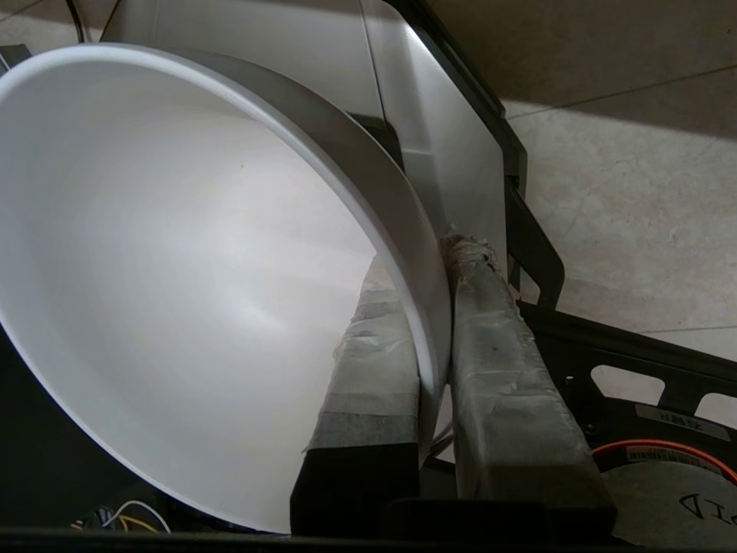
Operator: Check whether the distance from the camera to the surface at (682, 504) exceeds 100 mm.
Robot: yes
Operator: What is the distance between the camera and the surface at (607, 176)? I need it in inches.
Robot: 23.3 in
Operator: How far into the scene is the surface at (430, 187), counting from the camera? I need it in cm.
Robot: 42.6 cm
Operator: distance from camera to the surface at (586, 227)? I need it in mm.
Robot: 629 mm
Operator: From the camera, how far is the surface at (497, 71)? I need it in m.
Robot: 0.586 m
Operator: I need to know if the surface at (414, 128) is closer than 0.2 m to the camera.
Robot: no
